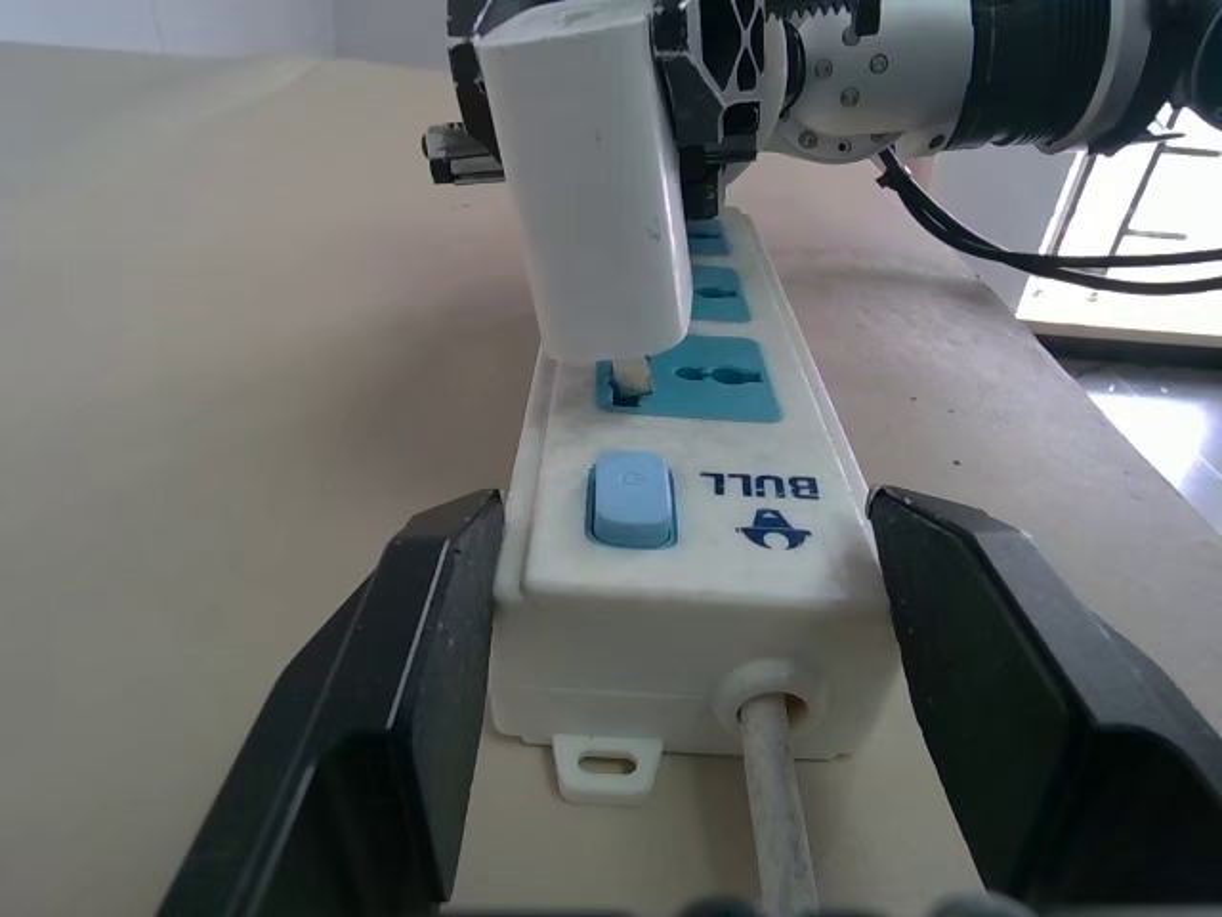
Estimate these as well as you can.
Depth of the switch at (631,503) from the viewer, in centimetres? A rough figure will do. 11 cm
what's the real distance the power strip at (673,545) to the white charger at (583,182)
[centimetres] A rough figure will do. 5 cm
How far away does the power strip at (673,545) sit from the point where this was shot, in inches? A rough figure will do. 4 in
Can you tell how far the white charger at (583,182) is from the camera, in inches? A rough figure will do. 4 in
